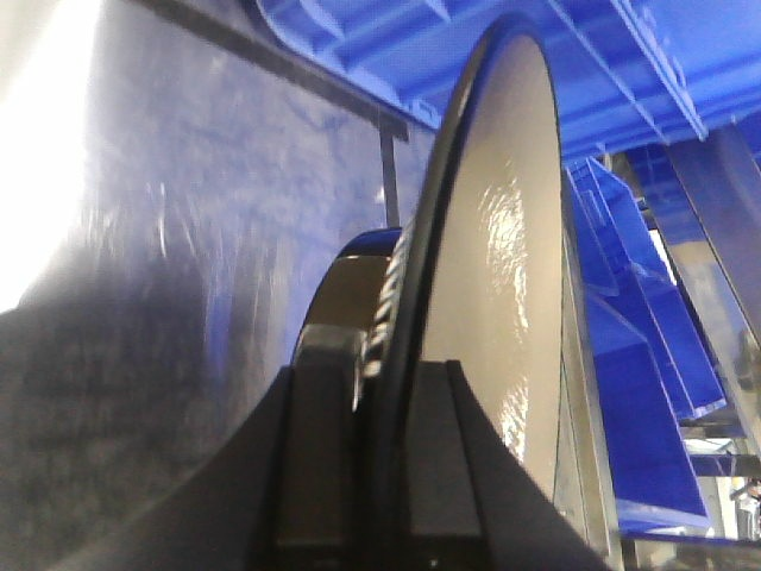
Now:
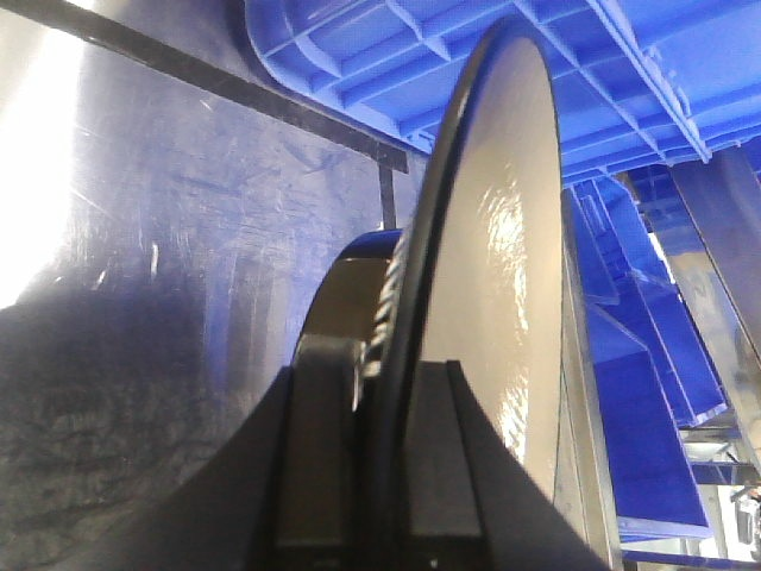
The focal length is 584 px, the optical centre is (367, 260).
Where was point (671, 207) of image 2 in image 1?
[669, 191]
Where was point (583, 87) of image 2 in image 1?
[580, 53]
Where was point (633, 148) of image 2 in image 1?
[630, 123]
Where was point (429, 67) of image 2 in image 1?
[430, 29]
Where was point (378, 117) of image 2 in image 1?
[380, 83]
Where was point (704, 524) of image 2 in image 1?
[703, 513]
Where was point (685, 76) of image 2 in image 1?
[679, 44]
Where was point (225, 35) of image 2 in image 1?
out of view
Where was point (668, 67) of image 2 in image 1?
[663, 33]
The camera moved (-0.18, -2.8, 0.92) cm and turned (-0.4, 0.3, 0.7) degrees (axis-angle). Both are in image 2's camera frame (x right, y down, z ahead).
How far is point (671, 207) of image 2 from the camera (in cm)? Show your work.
In image 1: (669, 191)
Lens distortion: small
Without the rotation = (669, 191) rotated by (0.4, -0.3, -0.7) degrees = (665, 183)
Disparity in y = 183 - 207 = -24 px
Pixels from centre = 183 - 260 = -77 px
Depth = (focal length * move down - pixels from centre * move ahead) / disparity = (584 * (-2.8) - (-77) * 0.92) / (-24) = (-1635.2 - (-70.84)) / (-24) = -1564.36 / (-24) = 65.2 cm
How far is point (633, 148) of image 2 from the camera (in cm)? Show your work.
In image 1: (630, 123)
Lens distortion: small
Without the rotation = (630, 123) rotated by (0.4, -0.3, -0.7) degrees = (625, 116)
Disparity in y = 116 - 148 = -32 px
Pixels from centre = 116 - 260 = -144 px
Depth = (focal length * move down - pixels from centre * move ahead) / disparity = (584 * (-2.8) - (-144) * 0.92) / (-32) = (-1635.2 - (-132.48)) / (-32) = -1502.72 / (-32) = 47.0 cm
